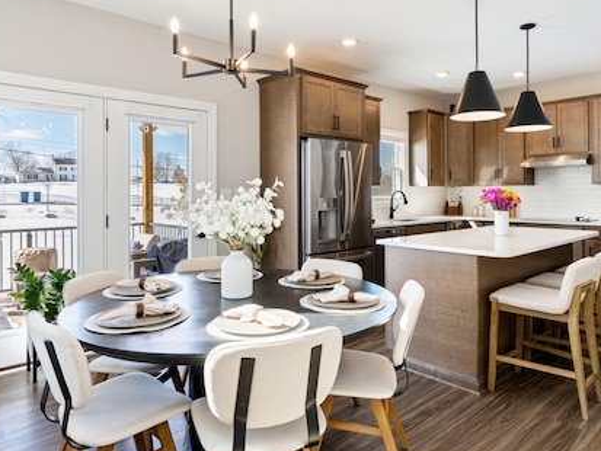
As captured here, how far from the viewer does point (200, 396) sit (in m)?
2.14

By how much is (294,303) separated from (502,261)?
1895 millimetres

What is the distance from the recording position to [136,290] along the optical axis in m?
2.32

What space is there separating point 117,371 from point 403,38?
3715 mm

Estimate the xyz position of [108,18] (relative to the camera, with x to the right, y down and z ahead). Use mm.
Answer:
(-1573, -1704, 3604)

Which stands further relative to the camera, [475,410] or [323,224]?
[323,224]

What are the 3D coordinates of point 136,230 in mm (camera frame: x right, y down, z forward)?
(-1418, 34, 3925)

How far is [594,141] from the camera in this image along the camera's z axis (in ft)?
17.6

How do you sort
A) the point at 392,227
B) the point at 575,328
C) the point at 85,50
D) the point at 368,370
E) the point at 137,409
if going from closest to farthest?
the point at 137,409 → the point at 368,370 → the point at 575,328 → the point at 85,50 → the point at 392,227

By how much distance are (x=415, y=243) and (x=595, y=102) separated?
3788 millimetres

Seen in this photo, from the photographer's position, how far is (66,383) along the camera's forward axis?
5.32 ft

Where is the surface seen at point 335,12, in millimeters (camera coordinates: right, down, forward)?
(290, -1772, 3603)

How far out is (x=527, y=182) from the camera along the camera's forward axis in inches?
243

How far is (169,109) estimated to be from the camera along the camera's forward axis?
13.1 ft

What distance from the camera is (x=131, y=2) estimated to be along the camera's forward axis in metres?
3.37

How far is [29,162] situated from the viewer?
3376 millimetres

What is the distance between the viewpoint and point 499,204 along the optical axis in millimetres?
3524

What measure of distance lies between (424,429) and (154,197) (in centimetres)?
281

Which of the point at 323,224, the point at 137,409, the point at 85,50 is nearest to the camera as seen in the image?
the point at 137,409

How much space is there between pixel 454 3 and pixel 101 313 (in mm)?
3294

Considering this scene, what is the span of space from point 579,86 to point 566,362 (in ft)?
13.0

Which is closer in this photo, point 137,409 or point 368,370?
point 137,409

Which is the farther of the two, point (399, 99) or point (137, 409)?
point (399, 99)
